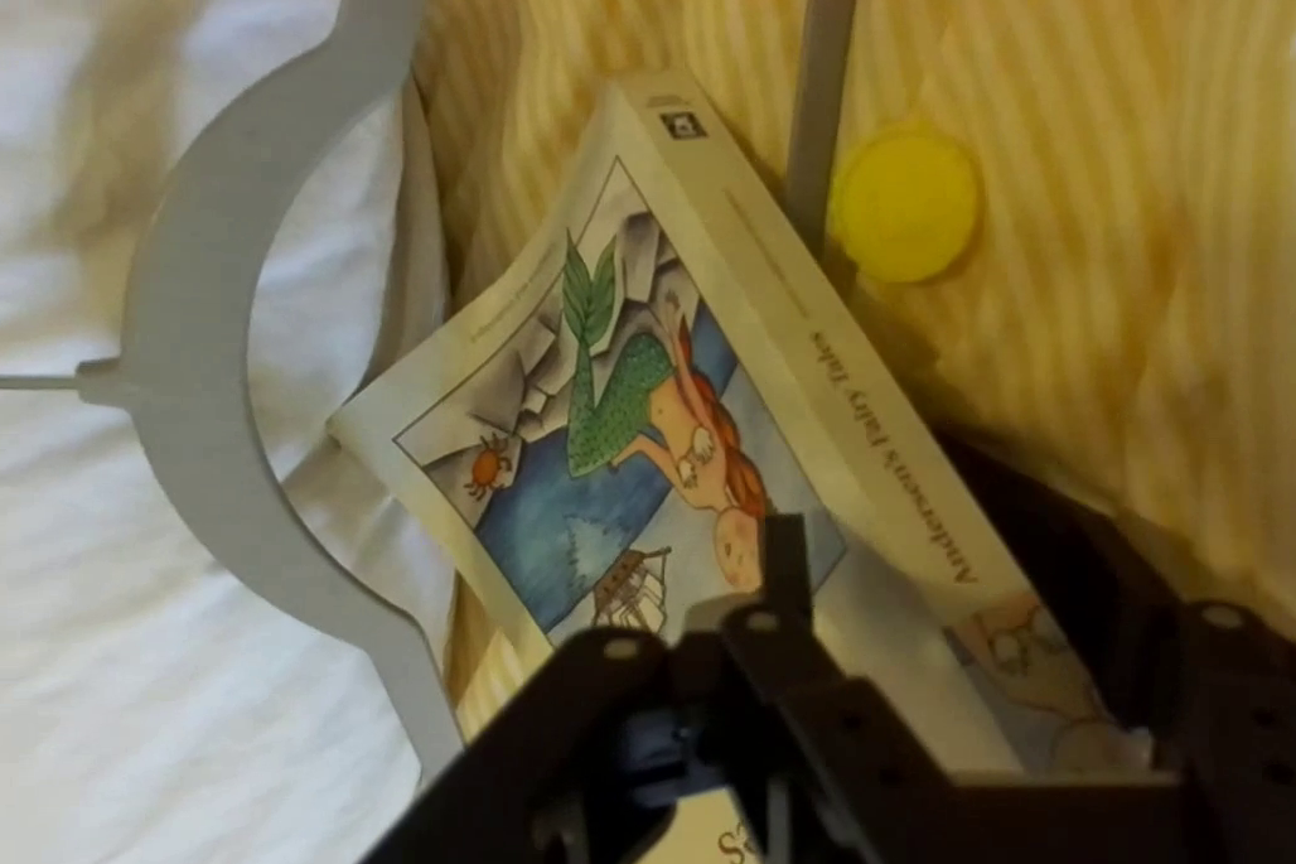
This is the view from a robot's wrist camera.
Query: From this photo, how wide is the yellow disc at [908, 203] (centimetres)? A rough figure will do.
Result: 3
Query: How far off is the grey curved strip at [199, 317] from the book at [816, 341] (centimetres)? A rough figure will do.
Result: 11
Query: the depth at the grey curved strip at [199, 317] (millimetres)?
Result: 172
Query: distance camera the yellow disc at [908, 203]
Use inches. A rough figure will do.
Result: 8
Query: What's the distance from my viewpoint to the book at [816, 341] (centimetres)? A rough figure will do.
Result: 17
